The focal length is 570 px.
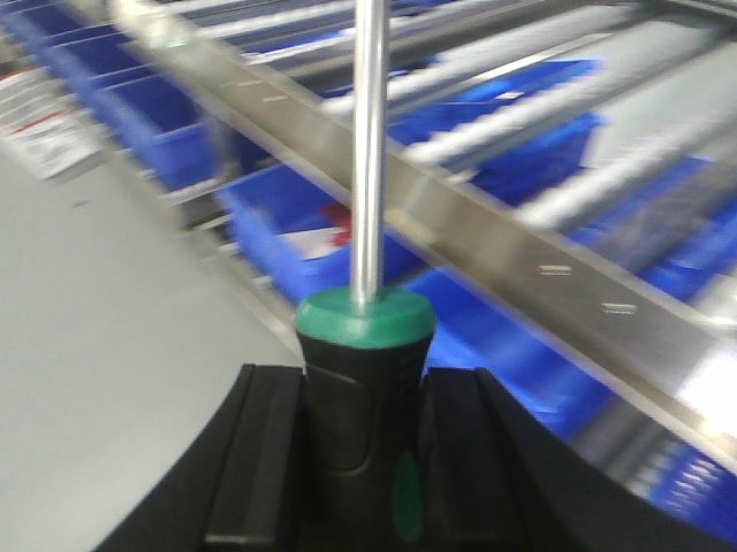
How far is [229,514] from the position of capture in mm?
77

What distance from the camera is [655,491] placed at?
0.877 meters

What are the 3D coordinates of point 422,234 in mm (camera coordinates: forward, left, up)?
(570, -54, 24)

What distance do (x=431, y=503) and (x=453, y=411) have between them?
0.72 inches

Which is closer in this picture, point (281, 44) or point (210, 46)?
point (210, 46)

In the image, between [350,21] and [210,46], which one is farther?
[350,21]

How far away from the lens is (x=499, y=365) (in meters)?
1.043

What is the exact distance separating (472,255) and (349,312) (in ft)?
1.431

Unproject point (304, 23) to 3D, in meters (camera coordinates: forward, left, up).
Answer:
(0.983, 0.109, 0.405)

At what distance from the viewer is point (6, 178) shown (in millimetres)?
2193

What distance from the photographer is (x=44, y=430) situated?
137.9 centimetres

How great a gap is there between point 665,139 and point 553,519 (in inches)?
27.33

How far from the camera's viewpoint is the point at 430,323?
0.112 metres

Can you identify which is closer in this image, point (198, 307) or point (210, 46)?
point (210, 46)

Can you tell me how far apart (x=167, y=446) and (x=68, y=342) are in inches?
19.03

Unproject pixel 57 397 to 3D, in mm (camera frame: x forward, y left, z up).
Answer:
(1446, 783, -351)

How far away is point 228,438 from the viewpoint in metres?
0.093

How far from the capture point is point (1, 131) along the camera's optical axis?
2128mm

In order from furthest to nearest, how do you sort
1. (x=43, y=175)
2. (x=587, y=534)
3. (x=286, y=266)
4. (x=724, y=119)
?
(x=43, y=175)
(x=286, y=266)
(x=724, y=119)
(x=587, y=534)

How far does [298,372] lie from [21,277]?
1.977 metres

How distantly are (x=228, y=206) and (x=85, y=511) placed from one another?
2.370 ft

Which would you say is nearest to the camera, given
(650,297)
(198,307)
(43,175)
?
(650,297)

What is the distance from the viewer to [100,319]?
1633mm
